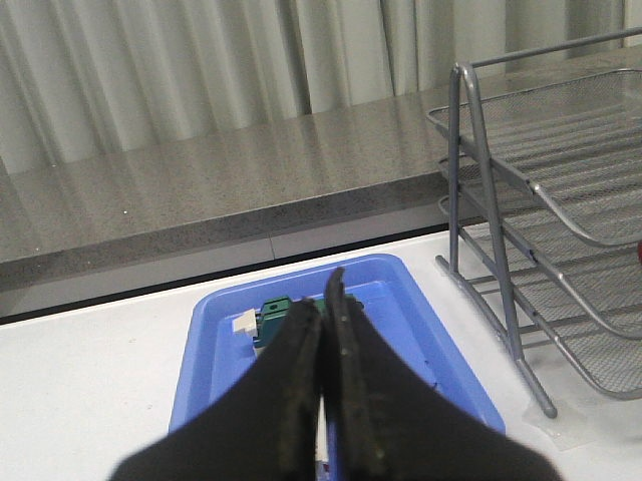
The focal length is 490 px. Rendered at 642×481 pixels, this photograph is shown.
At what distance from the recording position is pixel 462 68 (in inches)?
16.55

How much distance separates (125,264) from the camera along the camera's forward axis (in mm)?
712

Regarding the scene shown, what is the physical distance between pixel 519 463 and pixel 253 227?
2.165 ft

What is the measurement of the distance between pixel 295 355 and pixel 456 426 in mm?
32

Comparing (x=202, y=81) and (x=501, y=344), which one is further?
(x=202, y=81)

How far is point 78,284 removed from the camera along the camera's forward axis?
0.718 meters

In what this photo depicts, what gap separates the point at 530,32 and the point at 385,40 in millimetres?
431

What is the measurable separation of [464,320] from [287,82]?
2.934ft

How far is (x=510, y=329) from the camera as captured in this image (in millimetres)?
449

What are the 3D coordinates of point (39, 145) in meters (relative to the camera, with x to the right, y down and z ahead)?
(-0.734, -0.188, 1.290)

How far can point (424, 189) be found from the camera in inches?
28.01

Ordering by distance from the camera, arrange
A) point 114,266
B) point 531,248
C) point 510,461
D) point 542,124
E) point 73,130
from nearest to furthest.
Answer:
1. point 510,461
2. point 531,248
3. point 542,124
4. point 114,266
5. point 73,130

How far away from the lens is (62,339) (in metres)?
0.654

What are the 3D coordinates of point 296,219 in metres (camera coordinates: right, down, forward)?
(-0.037, 0.003, 0.712)

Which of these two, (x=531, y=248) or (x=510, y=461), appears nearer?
(x=510, y=461)

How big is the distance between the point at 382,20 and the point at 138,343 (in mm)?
1021

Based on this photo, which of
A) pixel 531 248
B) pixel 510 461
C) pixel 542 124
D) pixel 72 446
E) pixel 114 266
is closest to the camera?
pixel 510 461

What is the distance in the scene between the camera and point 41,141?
128.8cm

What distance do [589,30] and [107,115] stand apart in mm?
1327

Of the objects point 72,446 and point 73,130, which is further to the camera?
point 73,130

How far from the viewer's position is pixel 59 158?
130.0cm

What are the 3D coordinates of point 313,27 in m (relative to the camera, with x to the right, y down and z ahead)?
(-0.021, -0.477, 1.236)

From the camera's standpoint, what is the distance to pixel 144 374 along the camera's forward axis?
552 millimetres
